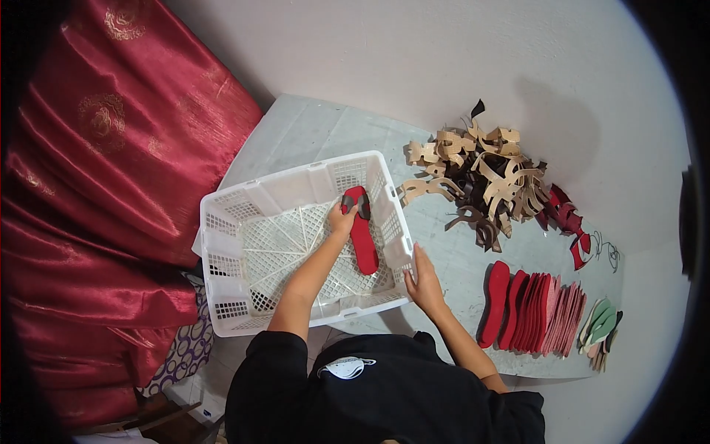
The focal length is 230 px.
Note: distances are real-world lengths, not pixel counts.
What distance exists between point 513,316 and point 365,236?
20.39 inches

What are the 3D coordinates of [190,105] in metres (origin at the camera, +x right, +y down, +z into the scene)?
(-0.517, -0.386, 0.539)

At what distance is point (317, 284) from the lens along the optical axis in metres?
0.420

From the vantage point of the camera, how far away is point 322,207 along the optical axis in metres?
0.655

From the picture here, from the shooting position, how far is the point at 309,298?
389mm

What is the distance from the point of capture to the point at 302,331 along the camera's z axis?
31.1 cm

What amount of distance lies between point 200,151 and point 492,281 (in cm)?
101.3

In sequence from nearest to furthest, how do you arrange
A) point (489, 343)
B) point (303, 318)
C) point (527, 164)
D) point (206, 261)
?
point (303, 318) → point (206, 261) → point (489, 343) → point (527, 164)

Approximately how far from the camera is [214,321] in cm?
41.8

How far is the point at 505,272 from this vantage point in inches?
21.48

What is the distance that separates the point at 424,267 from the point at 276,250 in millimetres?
402

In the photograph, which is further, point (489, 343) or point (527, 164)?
point (527, 164)

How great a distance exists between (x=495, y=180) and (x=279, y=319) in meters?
0.595

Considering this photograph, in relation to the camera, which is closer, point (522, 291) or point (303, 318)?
point (303, 318)

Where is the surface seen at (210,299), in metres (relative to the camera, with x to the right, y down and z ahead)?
(-0.316, 0.173, 0.430)

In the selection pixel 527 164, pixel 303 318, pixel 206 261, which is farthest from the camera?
pixel 527 164

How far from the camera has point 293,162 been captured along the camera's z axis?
2.284 feet

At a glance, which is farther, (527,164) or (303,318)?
(527,164)

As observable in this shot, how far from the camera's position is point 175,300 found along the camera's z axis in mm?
639

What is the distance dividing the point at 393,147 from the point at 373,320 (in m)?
0.524

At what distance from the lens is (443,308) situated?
0.381m

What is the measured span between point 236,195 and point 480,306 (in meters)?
0.744

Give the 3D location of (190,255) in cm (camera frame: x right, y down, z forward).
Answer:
(-56.2, 11.5, 66.0)
